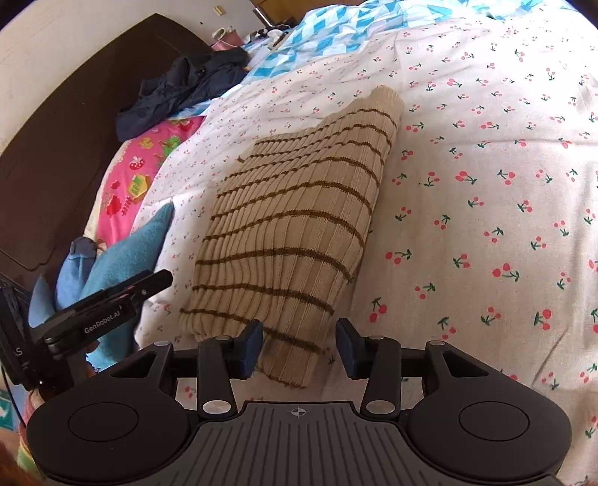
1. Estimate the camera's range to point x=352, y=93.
0.334m
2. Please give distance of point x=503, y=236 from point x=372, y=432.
0.169m
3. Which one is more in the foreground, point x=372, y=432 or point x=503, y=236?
point x=372, y=432
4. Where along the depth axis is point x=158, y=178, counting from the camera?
0.603m
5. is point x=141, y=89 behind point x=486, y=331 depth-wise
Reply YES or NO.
YES
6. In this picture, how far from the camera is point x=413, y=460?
0.038m
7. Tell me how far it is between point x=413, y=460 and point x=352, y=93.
0.400m
